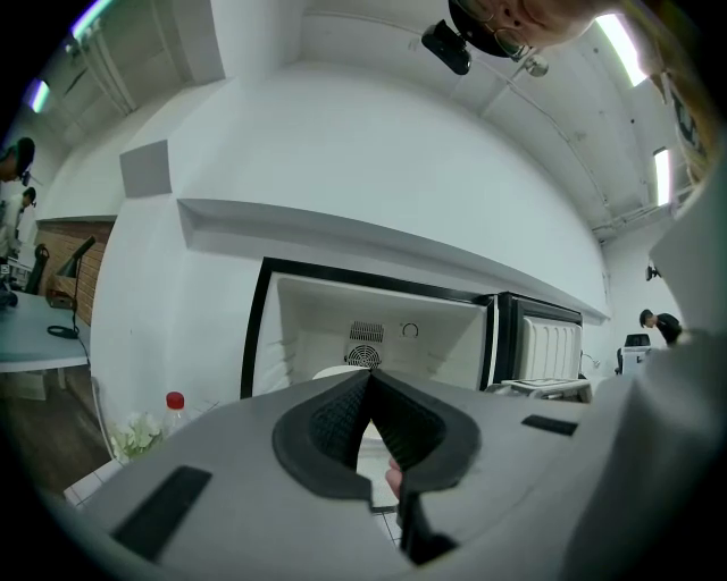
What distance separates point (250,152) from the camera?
47.1 centimetres
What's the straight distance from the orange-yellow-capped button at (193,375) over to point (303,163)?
No orange-yellow-capped button in this image
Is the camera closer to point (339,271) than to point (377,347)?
Yep
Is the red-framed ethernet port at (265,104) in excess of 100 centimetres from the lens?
Not in frame
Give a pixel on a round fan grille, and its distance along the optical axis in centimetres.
(362,355), 43.0 centimetres
